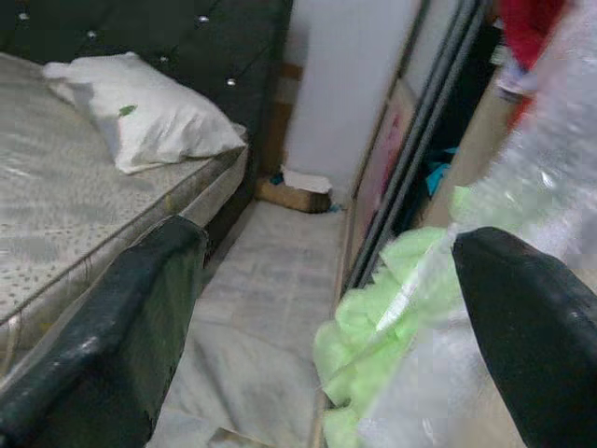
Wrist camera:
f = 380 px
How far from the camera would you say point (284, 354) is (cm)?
105.0 centimeters.
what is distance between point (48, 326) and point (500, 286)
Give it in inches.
26.7 inches.
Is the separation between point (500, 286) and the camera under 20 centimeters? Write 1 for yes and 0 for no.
1
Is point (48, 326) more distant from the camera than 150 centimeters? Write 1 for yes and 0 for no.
0
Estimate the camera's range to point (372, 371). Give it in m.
0.697 meters.
